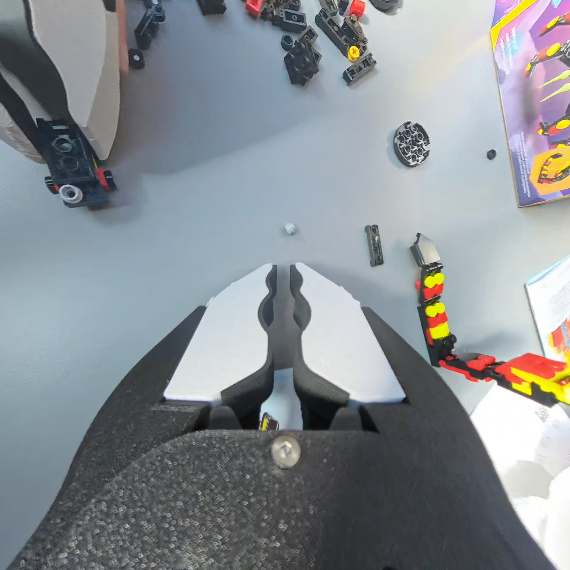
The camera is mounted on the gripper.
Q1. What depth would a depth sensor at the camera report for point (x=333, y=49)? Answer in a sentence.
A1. Point (x=333, y=49) has a depth from the camera of 16.3 cm.

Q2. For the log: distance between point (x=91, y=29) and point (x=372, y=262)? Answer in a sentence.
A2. Measured in 3D, the distance from point (x=91, y=29) to point (x=372, y=262) is 17.1 cm.

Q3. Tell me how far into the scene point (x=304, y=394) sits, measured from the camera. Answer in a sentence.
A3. Point (x=304, y=394) sits 7.4 cm from the camera.

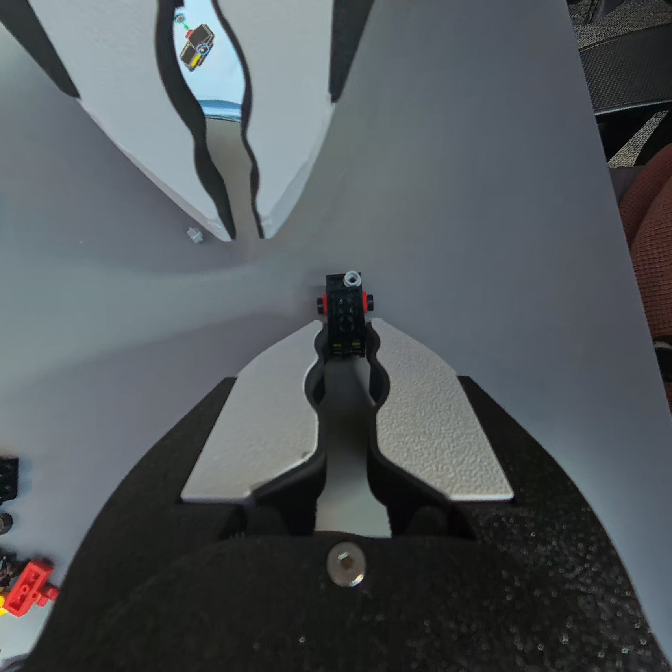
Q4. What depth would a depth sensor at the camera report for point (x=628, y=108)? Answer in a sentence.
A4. Point (x=628, y=108) has a depth from the camera of 31.2 cm.

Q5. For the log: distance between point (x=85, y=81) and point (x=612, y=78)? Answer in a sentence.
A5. Measured in 3D, the distance from point (x=85, y=81) to point (x=612, y=78) is 46.1 cm.

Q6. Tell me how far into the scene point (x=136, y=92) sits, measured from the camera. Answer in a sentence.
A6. Point (x=136, y=92) sits 8.4 cm from the camera.

